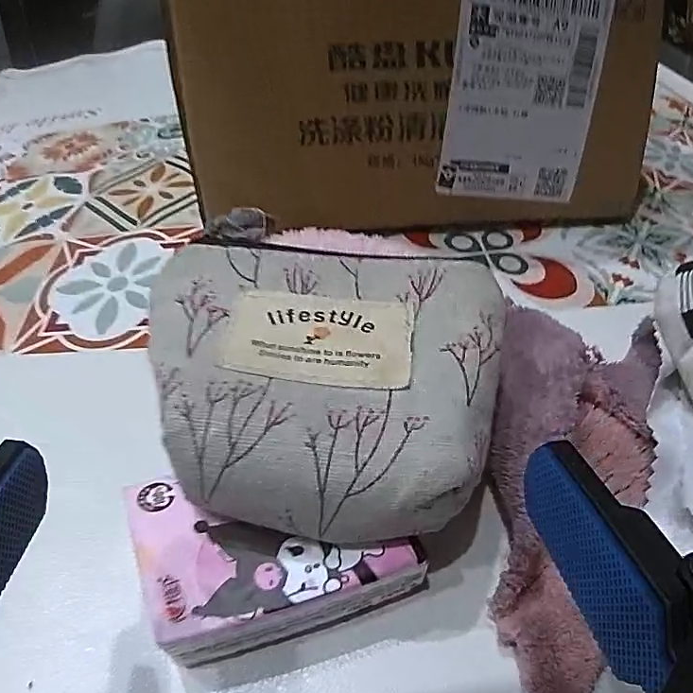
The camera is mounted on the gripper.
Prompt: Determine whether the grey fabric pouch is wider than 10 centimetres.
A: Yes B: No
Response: B

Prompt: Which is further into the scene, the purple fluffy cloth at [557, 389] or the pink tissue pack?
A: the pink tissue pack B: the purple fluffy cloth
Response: B

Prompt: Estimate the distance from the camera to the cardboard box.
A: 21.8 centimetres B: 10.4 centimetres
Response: A

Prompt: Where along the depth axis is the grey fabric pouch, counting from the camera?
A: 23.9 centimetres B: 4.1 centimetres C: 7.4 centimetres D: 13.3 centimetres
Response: D

